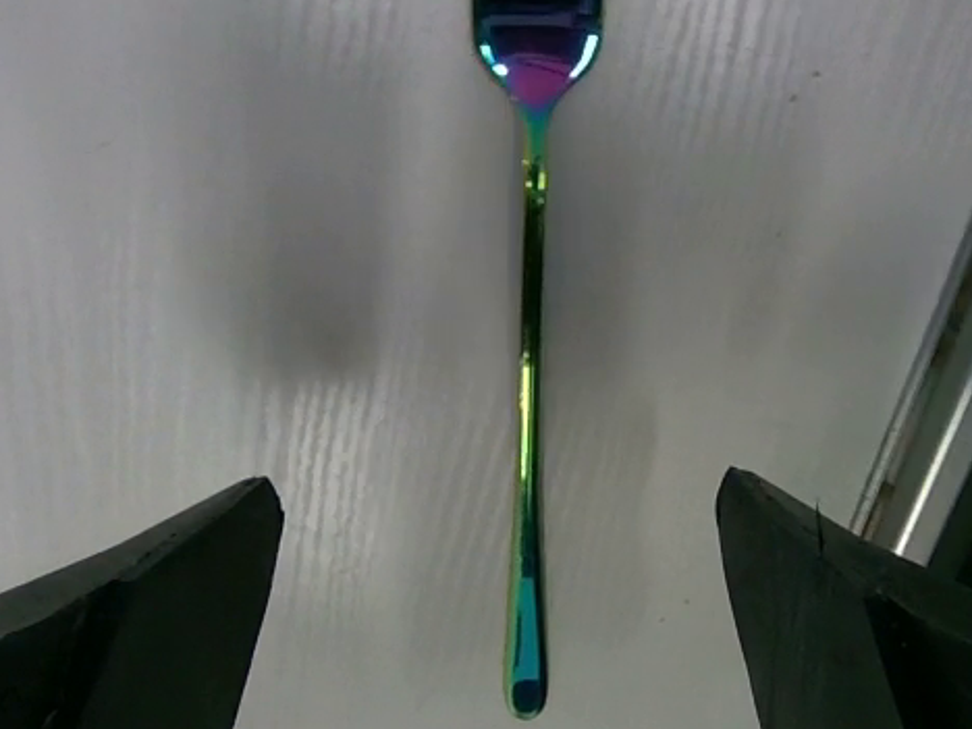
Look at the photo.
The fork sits 9 cm from the gripper's fingertips.
